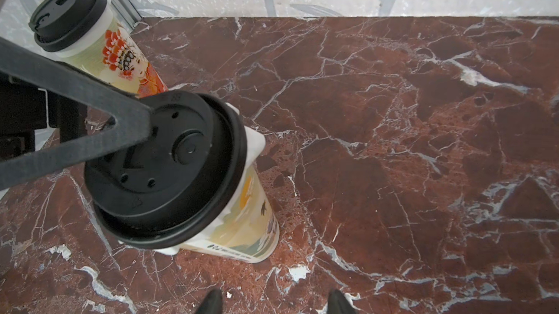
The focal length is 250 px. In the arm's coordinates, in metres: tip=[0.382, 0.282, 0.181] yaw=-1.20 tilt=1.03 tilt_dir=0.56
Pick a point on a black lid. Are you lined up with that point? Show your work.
Black lid: pixel (160, 186)
Going straight down, the gripper lands at: (326, 312)
Gap right in the picture ≈ -0.054 m
Gap up in the picture ≈ 0.045 m
Picture right, in the arm's axes = (cos(yaw), sin(yaw)) = (cos(-1.20), sin(-1.20)) = (0.362, -0.932)
Picture up, in the arm's axes = (-sin(yaw), cos(yaw)) = (0.932, 0.362)
Move = gap right × picture right + gap up × picture up = -0.054 × (0.362, -0.932) + 0.045 × (0.932, 0.362) = (0.022, 0.067) m
Target = tip + move = (0.382, 0.282) + (0.022, 0.067) = (0.404, 0.349) m
Length of the move = √(0.022² + 0.067²) = 0.071 m
Lined up (within 0.02 m)? 0.071 ≥ 0.02, so no
